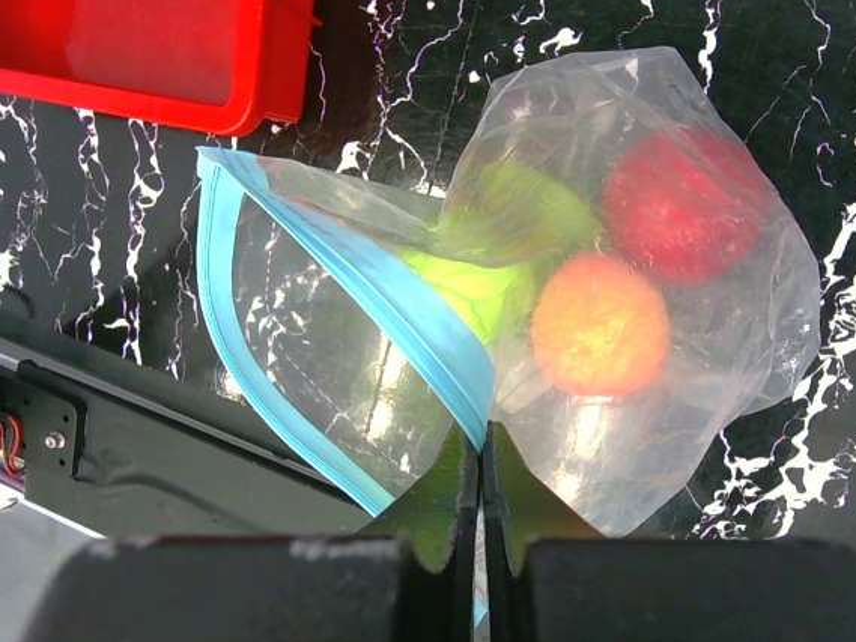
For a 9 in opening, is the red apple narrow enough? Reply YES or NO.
YES.

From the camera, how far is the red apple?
Close to 12.8 in.

